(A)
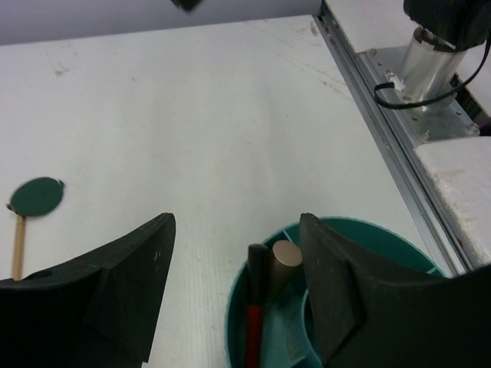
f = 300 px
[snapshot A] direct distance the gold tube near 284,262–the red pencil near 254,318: 4.6cm.
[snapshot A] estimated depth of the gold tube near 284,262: 18.7cm.
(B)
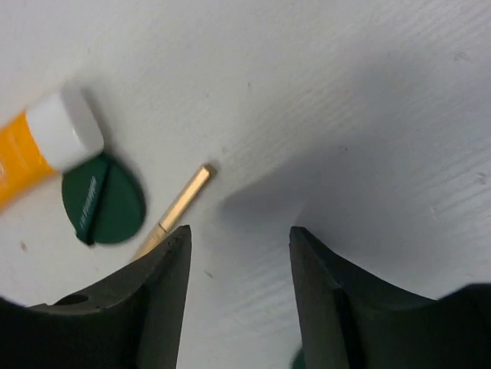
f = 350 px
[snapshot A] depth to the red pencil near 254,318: 19.8cm.
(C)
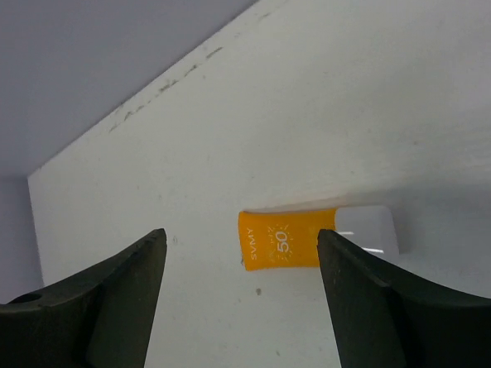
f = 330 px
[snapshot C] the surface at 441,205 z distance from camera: 16.3cm.
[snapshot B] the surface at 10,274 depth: 22.9cm.
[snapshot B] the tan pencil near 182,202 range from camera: 16.3cm.
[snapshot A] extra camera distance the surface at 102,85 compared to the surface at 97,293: 38.3cm.
